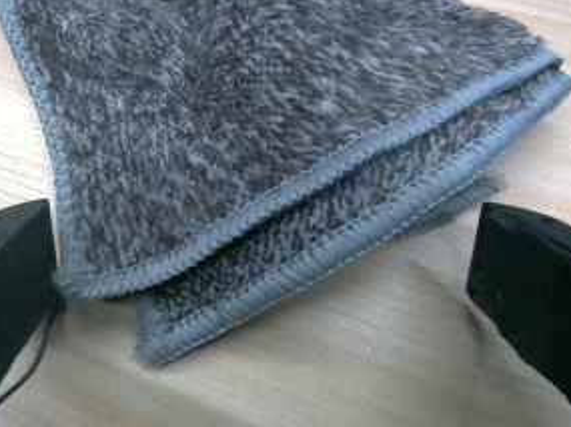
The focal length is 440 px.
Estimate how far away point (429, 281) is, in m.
0.10
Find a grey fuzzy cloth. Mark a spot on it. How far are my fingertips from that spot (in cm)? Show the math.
Where the fingertips would meet: at (258, 211), depth ≈ 11.2 cm
Grey fuzzy cloth: at (285, 101), depth ≈ 9.1 cm
Forward = object depth - fingertip depth = 9.1 - 11.2 = -2.1 cm
Right of the fingertips ≈ 0.4 cm
Down from the fingertips ≈ -2.4 cm
Distance = √(forward² + right² + down²) = √((-2.1)² + 0.4² + (-2.4)²) = 3.2 cm
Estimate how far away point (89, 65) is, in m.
0.10
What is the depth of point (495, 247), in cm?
7.8
